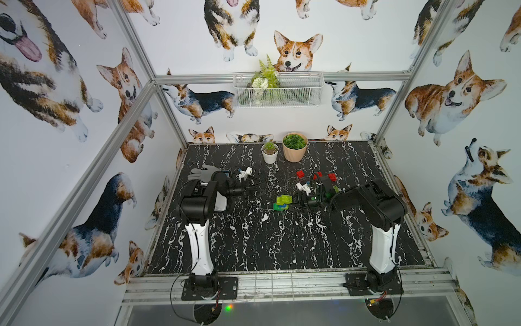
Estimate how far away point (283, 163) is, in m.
1.138
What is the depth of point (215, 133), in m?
1.249
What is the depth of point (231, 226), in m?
0.909
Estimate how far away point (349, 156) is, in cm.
117.1
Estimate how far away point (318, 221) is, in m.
0.923
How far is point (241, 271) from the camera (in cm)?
79.9
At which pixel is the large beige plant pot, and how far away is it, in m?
(294, 144), 1.071 m
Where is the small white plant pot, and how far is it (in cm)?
(270, 151), 109.9 cm
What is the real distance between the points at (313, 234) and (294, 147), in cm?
43.8
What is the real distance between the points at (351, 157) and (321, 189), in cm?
44.2
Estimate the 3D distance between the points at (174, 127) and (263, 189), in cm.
61.2
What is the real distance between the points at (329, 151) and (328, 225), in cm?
46.4
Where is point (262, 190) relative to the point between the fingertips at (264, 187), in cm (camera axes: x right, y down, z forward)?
-1.2, 2.3, 4.1
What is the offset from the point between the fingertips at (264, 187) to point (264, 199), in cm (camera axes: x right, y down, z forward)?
-0.5, 7.2, 9.0
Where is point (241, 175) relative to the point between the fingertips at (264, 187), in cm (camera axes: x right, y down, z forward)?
-10.5, -5.0, 1.9
